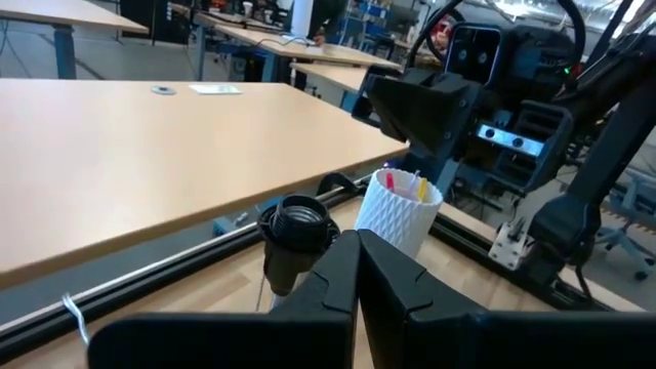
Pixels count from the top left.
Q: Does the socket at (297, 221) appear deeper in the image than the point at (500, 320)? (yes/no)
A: yes
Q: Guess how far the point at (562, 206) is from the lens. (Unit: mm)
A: Maybe 519 millimeters.
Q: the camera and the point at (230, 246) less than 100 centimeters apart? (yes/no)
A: yes
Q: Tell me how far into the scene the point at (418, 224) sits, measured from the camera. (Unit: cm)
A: I'd say 52.2 centimeters.
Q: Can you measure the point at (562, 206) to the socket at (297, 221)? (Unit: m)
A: About 0.502 meters.
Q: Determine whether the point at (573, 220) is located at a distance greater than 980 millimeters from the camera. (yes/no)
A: no
